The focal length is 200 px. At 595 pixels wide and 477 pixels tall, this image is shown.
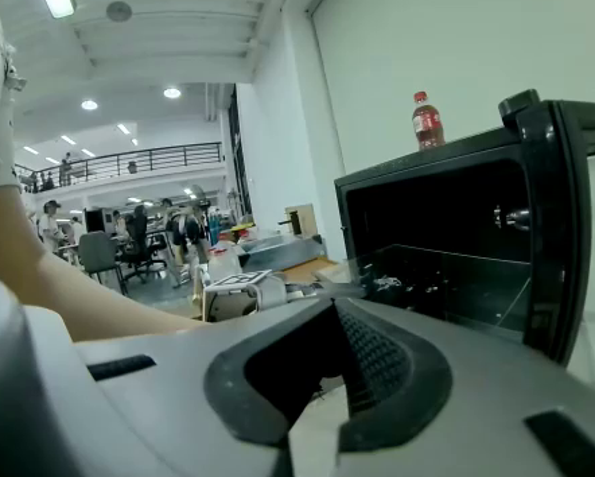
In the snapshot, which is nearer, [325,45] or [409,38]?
[409,38]

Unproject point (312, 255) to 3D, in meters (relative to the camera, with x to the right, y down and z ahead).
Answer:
(0.091, 0.103, 1.236)

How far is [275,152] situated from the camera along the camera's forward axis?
1792mm

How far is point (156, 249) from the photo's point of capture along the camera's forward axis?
3.376m

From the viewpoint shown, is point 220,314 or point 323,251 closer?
point 220,314

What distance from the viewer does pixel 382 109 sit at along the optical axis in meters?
0.835

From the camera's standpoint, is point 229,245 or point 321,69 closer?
point 321,69

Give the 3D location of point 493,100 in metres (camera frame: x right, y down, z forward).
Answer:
(0.643, -0.436, 0.383)

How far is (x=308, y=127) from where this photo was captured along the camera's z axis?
1.184m

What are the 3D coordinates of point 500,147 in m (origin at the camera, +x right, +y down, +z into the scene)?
(0.193, -0.080, 0.124)

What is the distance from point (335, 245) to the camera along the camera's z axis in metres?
1.310

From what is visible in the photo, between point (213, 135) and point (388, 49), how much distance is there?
5634mm

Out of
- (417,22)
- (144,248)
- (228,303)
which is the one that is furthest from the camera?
(144,248)

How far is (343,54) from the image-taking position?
0.938m

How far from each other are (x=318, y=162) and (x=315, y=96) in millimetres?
483

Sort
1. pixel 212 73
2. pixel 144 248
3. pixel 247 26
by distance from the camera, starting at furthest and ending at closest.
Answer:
pixel 144 248 → pixel 212 73 → pixel 247 26

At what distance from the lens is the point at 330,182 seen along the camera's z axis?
126.4cm

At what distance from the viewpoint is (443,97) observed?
21.29 inches

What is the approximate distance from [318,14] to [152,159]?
5.725 meters

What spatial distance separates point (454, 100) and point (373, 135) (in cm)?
47.9

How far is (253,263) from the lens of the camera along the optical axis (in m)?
1.114

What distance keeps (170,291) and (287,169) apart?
198.3cm

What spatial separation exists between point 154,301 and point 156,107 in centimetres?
491.1
